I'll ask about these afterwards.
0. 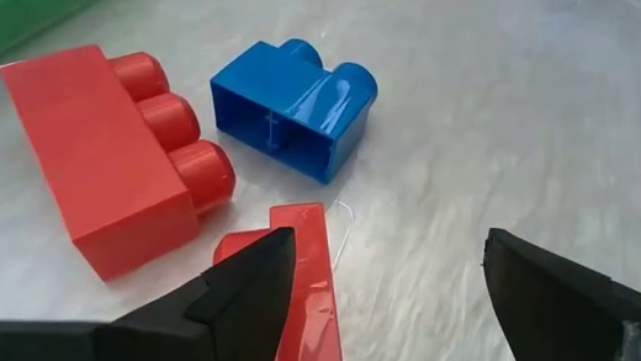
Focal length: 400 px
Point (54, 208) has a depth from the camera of 16.1cm.
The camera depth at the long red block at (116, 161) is 13.8cm.
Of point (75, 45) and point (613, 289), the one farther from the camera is point (75, 45).
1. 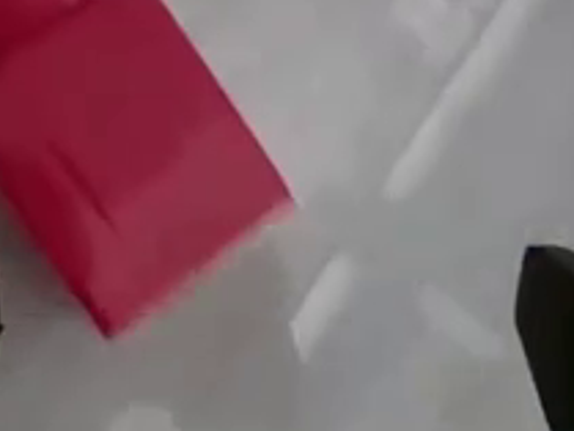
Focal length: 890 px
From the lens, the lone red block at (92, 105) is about 11.2cm away.
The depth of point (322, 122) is 15.8cm.
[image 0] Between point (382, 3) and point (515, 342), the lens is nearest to point (515, 342).
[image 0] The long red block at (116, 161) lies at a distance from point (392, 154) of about 12.1cm.
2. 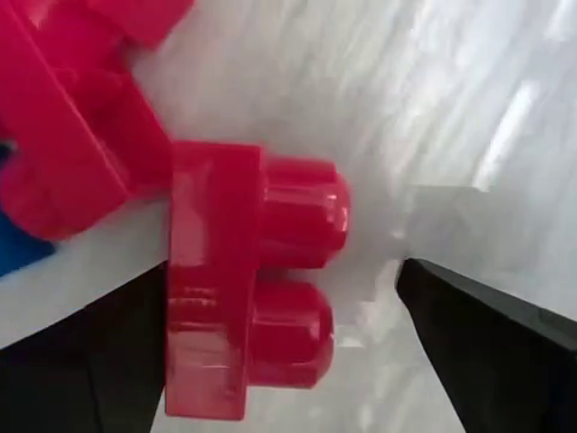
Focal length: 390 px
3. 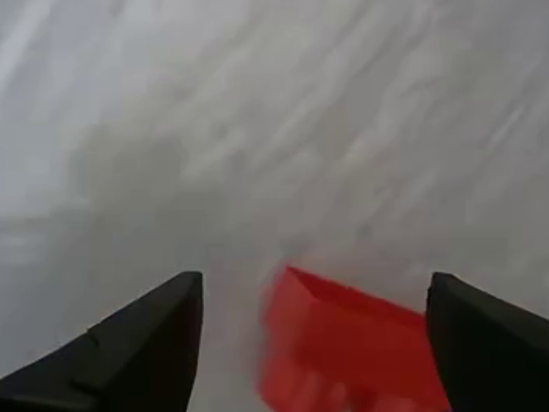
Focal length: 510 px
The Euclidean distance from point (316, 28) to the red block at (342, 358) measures 9.7cm.
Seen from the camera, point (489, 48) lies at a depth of 17.3cm.
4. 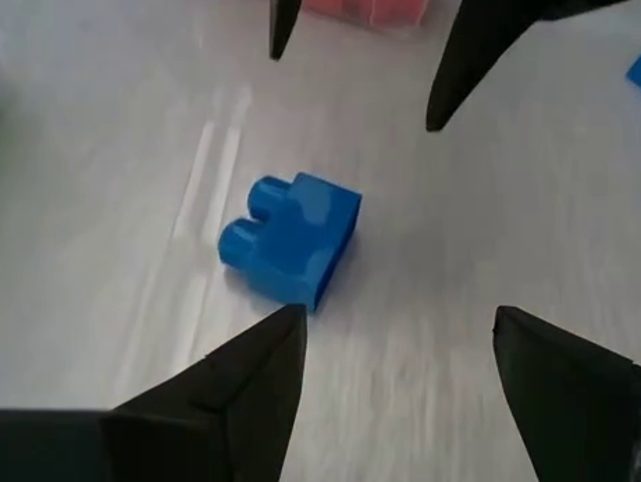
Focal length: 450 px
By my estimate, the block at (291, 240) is 22.1cm from the camera.
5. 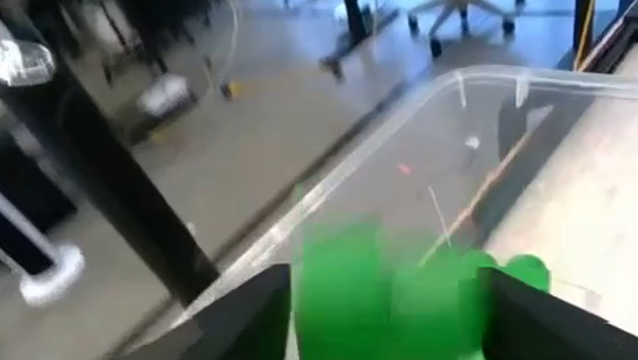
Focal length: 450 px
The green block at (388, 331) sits 8.9cm from the camera.
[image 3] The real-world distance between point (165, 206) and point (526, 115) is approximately 12.8cm.
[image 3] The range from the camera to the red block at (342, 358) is 13.4cm.
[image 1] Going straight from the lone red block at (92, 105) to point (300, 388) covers 6.7cm.
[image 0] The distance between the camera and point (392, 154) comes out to 19.8cm.
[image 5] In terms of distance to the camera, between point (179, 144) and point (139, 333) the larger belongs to point (179, 144).
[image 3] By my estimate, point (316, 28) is 15.5cm from the camera.
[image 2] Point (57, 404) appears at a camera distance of 4.9cm.
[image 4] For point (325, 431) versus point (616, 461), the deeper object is point (325, 431).
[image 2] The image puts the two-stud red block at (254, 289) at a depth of 8.4cm.
